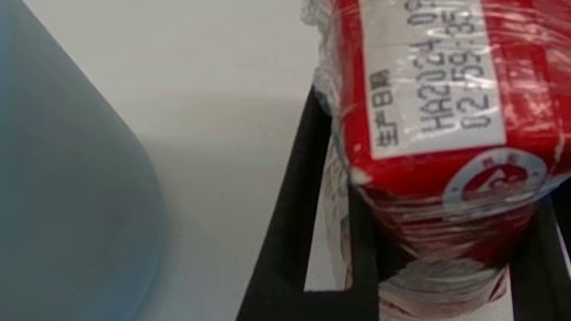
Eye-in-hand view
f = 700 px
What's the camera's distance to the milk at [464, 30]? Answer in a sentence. The milk at [464, 30] lies at roughly 70 millimeters from the camera.
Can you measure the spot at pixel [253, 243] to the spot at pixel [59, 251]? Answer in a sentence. The distance from the spot at pixel [253, 243] to the spot at pixel [59, 251] is 58 millimeters.
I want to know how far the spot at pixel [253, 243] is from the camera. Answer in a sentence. The distance between the lens and the spot at pixel [253, 243] is 173 millimeters.
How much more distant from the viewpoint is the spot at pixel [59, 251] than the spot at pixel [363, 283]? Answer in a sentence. The distance from the camera to the spot at pixel [59, 251] minus the distance to the spot at pixel [363, 283] comes out to 47 millimeters.
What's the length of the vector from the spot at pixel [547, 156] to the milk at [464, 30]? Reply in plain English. Straight-line distance, the spot at pixel [547, 156] to the milk at [464, 30]: 16 millimeters.
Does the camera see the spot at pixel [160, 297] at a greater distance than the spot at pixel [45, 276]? Yes.
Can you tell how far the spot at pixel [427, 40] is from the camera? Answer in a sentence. The camera is separated from the spot at pixel [427, 40] by 71 millimeters.
